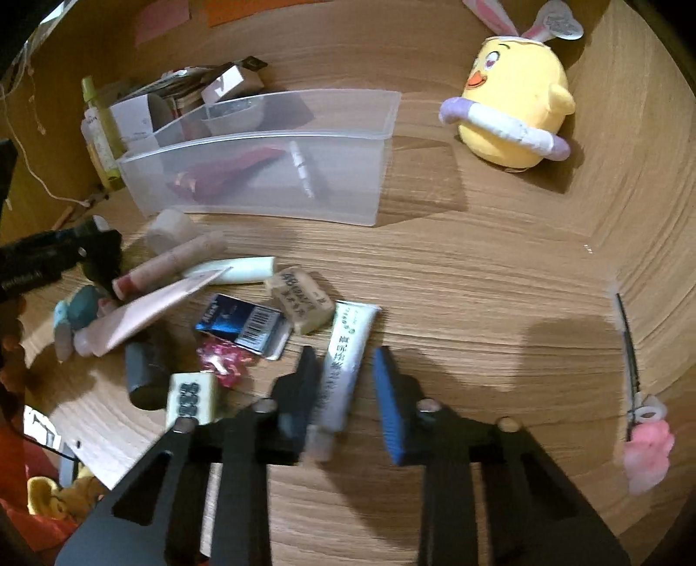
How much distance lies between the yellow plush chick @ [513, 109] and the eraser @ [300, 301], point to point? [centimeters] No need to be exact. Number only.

27

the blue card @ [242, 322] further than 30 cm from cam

No.

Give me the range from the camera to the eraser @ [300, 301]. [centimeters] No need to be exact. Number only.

14

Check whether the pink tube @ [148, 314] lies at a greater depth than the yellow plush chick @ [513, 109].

No.

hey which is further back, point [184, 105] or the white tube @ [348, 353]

point [184, 105]

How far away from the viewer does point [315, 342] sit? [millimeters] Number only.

139

